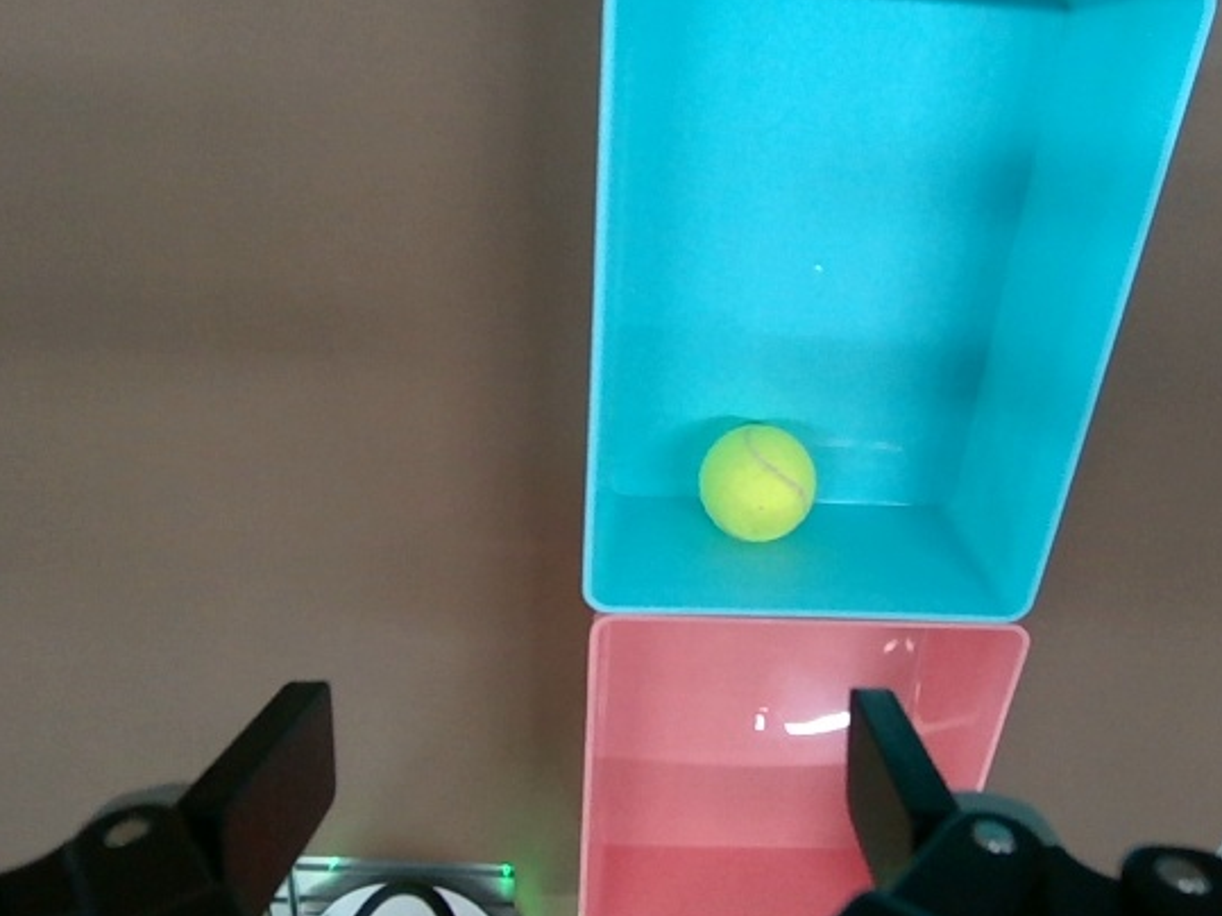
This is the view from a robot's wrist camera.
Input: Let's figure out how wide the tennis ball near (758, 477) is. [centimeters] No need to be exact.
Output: 6 cm.
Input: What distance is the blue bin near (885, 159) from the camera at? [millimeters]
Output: 460 mm.
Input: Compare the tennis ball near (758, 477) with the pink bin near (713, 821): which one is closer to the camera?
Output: The tennis ball.
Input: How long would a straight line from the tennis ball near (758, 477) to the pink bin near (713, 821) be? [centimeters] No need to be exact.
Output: 34 cm.
